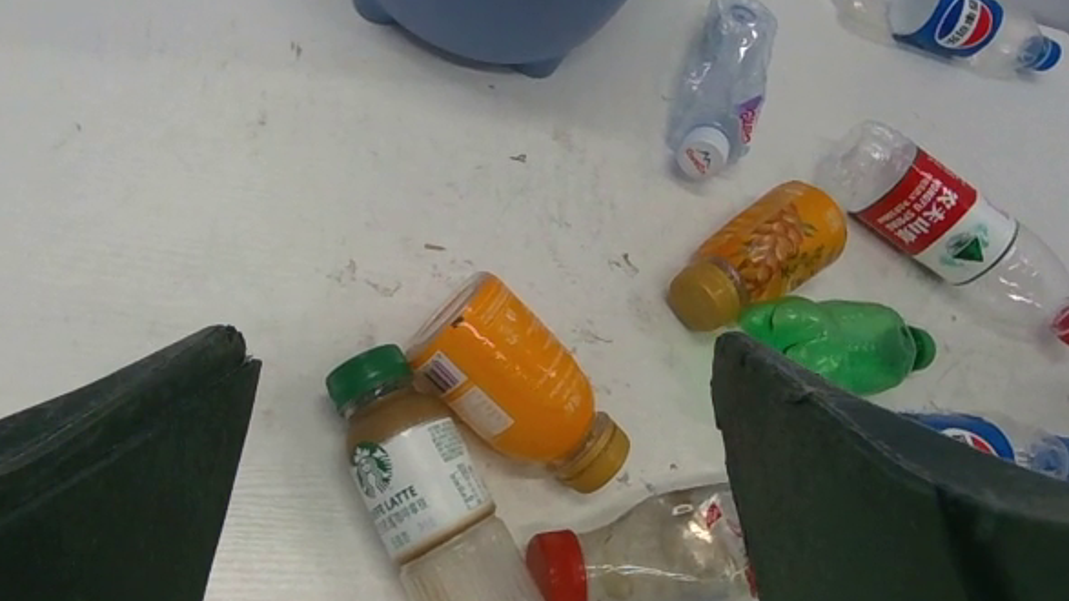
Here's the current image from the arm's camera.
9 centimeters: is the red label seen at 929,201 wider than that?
no
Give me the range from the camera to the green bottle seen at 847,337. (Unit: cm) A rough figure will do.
45 centimeters
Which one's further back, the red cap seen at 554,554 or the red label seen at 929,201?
the red label
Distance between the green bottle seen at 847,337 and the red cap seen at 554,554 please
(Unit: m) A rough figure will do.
0.22 meters
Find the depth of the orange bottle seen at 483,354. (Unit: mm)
372 millimeters
